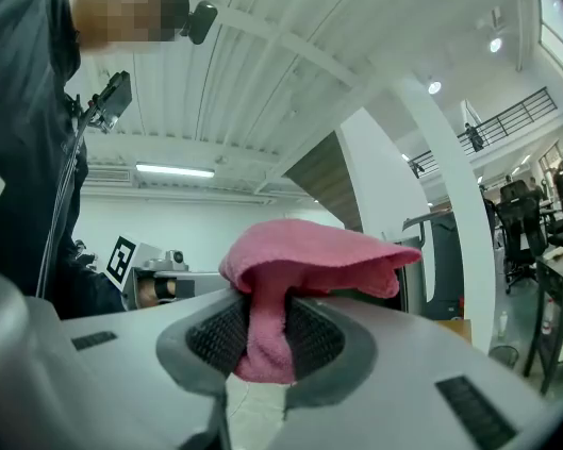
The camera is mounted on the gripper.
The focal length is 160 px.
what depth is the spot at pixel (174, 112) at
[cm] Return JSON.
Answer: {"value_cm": 138}
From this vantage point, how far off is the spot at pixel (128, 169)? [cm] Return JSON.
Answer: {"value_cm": 190}
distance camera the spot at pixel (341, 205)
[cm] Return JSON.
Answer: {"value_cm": 331}
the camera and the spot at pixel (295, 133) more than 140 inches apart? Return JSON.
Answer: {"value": false}
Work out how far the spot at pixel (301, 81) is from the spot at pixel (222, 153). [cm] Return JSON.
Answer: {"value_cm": 145}
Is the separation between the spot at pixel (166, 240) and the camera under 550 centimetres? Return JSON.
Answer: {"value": true}
